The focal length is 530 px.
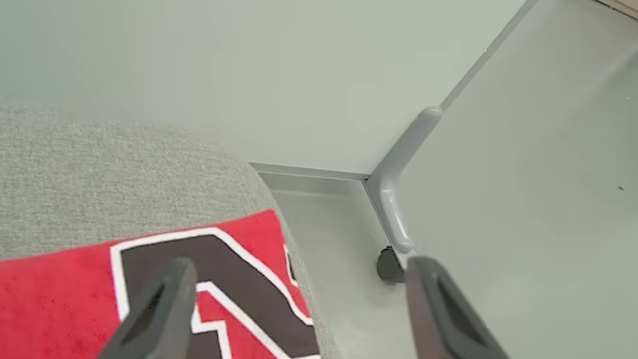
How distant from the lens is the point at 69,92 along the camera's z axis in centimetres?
60.4

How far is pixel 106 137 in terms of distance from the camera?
0.34 metres

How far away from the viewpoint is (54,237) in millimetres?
254

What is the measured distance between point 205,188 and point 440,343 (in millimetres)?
283

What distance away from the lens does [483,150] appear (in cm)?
145.8

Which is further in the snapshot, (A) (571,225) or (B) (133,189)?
(A) (571,225)

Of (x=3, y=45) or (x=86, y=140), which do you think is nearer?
(x=86, y=140)

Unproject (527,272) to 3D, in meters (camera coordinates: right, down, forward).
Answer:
(0.465, 0.209, 1.217)

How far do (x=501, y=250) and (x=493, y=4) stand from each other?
25.88 inches

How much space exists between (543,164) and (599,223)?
22.1cm

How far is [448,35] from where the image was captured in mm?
747

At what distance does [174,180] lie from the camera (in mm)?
338

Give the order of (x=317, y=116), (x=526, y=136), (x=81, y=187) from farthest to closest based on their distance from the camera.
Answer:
(x=526, y=136)
(x=317, y=116)
(x=81, y=187)

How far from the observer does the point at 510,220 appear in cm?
131.3

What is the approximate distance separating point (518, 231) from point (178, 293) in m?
1.32

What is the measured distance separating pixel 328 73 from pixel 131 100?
25.9 centimetres

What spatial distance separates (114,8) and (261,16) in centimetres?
16.3

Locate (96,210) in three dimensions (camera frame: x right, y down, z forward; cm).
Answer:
(-12.2, 1.7, 28.3)

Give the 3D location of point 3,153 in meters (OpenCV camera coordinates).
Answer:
(-0.171, -0.015, 0.279)

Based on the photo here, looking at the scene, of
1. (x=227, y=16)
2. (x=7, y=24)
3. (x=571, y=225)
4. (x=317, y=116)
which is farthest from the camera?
(x=571, y=225)

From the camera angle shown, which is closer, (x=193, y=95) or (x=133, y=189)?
(x=133, y=189)

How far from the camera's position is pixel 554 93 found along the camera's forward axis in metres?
1.99

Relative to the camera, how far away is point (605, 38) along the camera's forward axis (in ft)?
9.24
